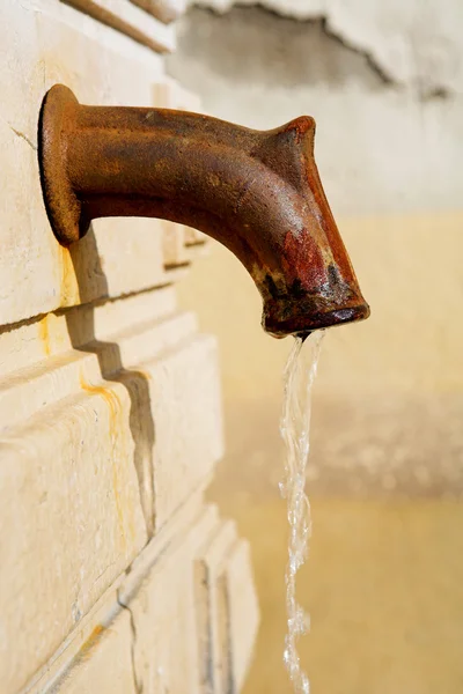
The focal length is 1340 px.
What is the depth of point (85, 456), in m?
0.713
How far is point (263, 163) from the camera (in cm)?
67.3
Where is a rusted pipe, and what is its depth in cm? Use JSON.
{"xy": [206, 196], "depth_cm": 68.3}
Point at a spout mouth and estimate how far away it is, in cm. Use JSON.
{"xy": [309, 318], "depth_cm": 66.5}
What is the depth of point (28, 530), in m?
0.651
